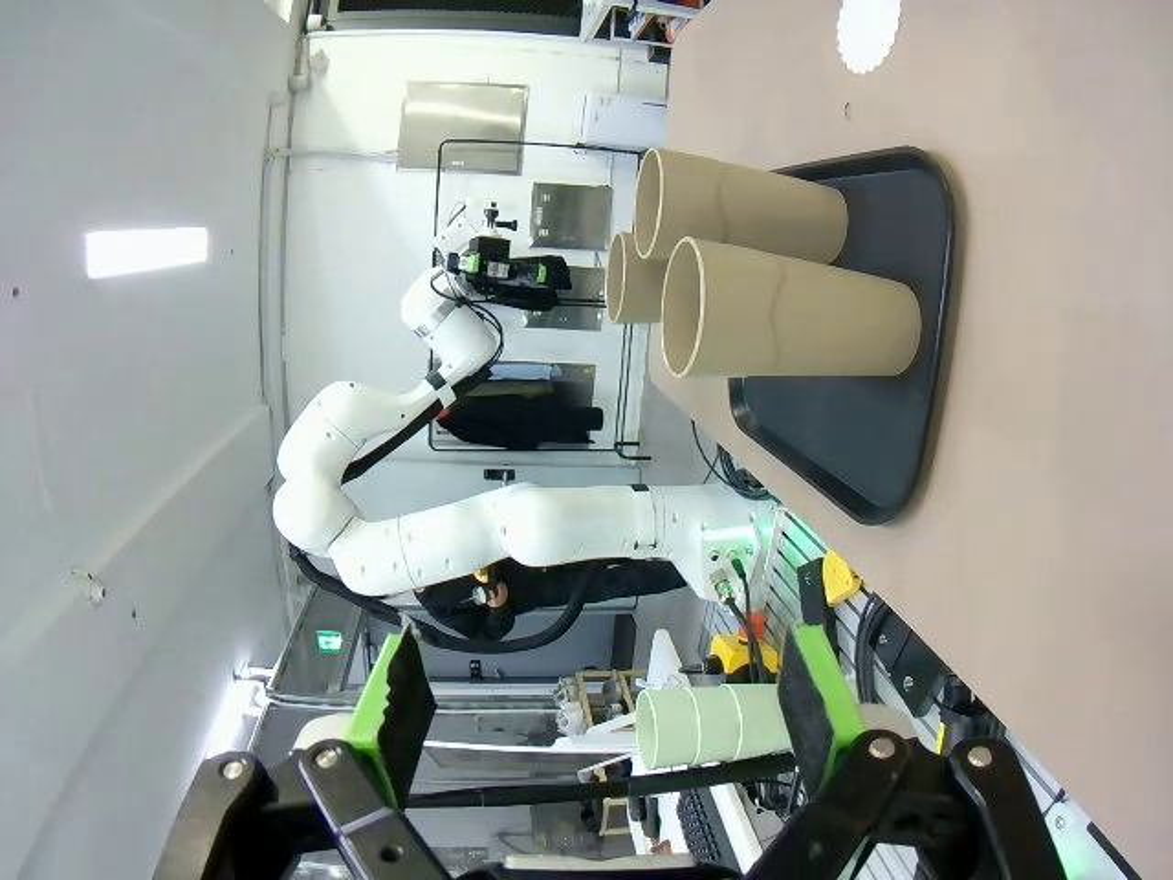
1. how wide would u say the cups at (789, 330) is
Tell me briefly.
73 mm
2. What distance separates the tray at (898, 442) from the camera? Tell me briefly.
Looks like 417 mm.
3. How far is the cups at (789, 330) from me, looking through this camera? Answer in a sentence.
The depth is 374 mm.
